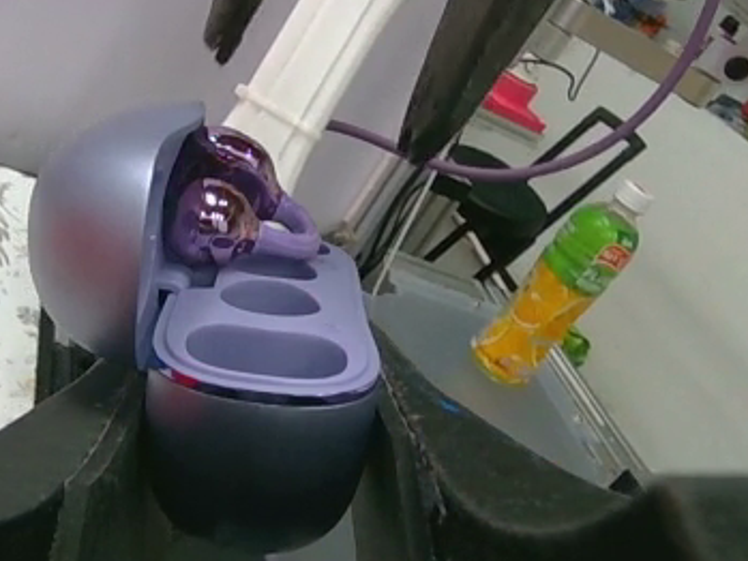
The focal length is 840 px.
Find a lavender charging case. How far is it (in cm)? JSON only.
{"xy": [256, 354], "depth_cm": 10.0}
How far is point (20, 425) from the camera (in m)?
0.093
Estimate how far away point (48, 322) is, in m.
0.556
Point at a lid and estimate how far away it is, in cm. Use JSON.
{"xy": [633, 198], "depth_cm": 72.8}
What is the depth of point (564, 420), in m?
0.797
